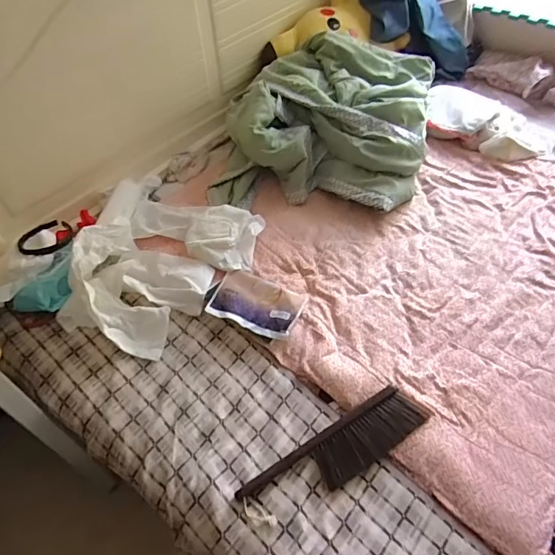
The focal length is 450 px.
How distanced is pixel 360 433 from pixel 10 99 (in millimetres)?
1009

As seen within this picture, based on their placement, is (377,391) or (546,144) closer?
(377,391)

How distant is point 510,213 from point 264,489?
3.199ft

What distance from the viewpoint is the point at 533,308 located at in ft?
3.399

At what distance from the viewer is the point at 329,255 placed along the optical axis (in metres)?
1.149

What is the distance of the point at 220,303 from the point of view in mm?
1010

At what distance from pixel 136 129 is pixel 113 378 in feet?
2.284

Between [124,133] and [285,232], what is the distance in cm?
51.2

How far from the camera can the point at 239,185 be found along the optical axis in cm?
128.6

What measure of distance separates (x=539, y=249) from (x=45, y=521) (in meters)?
1.503

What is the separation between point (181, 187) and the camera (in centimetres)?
135.2

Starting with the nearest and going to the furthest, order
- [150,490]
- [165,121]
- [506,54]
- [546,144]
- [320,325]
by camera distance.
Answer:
[150,490], [320,325], [165,121], [546,144], [506,54]

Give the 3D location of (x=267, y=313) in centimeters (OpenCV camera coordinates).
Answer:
(-2.2, 7.9, 99.6)

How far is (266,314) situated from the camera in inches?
39.03

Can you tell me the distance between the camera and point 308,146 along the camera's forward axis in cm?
123.9

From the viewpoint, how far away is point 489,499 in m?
0.768

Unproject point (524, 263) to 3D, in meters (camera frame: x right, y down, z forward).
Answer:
(0.619, -0.034, 1.128)

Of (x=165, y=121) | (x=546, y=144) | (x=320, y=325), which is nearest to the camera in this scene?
(x=320, y=325)

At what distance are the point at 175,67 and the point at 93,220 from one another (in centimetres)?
48.6

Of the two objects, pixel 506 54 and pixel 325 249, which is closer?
pixel 325 249

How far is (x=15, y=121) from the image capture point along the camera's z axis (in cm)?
100.7

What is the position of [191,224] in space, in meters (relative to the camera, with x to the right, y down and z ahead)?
(-0.221, -0.135, 1.151)
